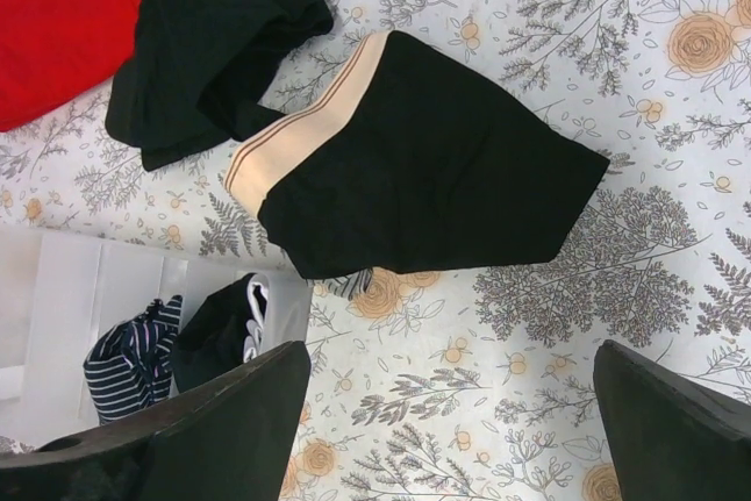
- On which side should I place a label so it sits over the black cloth @ <212, 43>, right or left?
- left
- For someone facing the lens head-on, which arm, right or left, could reach the black cloth @ <212, 43> without crossing their body?
- right
